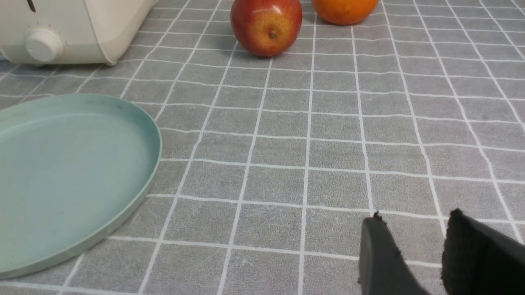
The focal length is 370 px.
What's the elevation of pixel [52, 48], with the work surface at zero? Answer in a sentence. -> Relative to the work surface, the height of pixel [52, 48] is 4.4cm.
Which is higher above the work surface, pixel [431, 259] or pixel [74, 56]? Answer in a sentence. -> Of pixel [431, 259] and pixel [74, 56], pixel [74, 56] is higher.
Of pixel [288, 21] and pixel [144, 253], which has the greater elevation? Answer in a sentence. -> Of pixel [288, 21] and pixel [144, 253], pixel [288, 21] is higher.
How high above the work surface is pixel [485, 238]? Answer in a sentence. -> Pixel [485, 238] is 13.0cm above the work surface.
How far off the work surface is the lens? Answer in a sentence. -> The lens's height over the work surface is 21.3cm.
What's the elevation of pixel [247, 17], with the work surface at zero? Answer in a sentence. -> Relative to the work surface, the height of pixel [247, 17] is 5.3cm.
